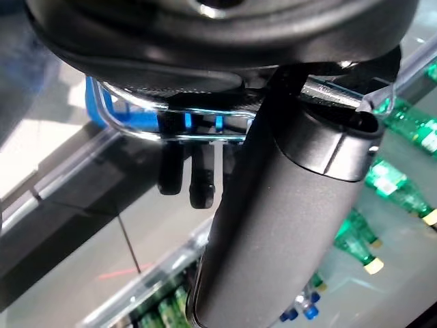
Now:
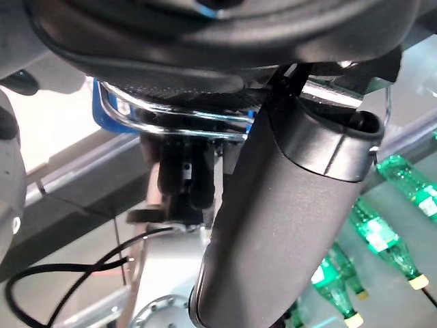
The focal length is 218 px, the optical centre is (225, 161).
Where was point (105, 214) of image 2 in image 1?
[108, 212]
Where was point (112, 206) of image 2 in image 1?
[114, 203]
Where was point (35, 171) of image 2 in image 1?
[26, 180]
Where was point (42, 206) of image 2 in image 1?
[41, 214]
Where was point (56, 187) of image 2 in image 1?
[51, 192]
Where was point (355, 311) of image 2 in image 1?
[373, 257]
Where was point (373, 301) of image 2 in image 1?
[388, 248]
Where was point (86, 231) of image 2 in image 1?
[92, 233]
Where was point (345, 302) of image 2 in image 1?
[361, 249]
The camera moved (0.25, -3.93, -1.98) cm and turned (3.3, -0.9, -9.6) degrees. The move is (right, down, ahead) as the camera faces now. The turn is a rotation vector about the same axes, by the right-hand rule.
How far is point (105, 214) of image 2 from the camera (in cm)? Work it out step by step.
In image 1: (108, 212)
Lens distortion: small
Without the rotation = (108, 212) rotated by (-3.3, 0.9, 9.6) degrees = (103, 205)
Parallax in y = 205 - 214 = -9 px, too small to triangulate
Depth ≈ 87.0 cm
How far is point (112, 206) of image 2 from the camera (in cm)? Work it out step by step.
In image 1: (114, 203)
Lens distortion: small
Without the rotation = (114, 203) rotated by (-3.3, 0.9, 9.6) degrees = (111, 197)
Parallax in y = 197 - 206 = -9 px, too small to triangulate
Depth ≈ 85.4 cm
